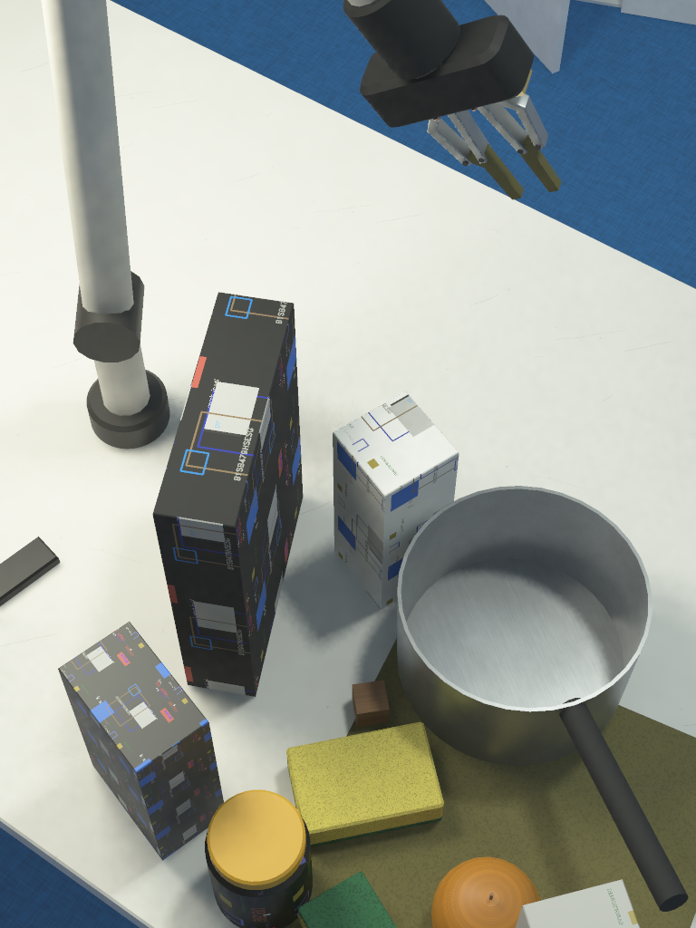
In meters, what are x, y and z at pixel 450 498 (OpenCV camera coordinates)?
(0.083, 0.028, 1.271)

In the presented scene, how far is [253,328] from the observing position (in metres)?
1.166

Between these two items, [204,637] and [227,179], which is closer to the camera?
[204,637]

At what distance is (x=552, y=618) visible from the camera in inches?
52.89

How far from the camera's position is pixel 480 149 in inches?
46.31

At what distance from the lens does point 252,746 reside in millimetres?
1286

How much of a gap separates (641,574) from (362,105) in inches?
61.48

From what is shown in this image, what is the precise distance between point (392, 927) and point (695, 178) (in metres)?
1.677

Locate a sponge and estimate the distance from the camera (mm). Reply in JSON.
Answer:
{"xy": [365, 784], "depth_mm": 1231}

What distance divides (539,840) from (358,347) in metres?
0.509

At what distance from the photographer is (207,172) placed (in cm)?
163.0

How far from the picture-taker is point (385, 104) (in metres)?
1.136

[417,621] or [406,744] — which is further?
[417,621]

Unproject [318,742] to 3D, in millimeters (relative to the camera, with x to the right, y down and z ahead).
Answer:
(-24, 222, 1251)

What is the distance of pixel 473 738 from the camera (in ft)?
4.086

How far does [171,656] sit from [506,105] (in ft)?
1.762

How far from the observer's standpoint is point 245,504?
1100mm

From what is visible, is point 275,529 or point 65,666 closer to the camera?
point 65,666
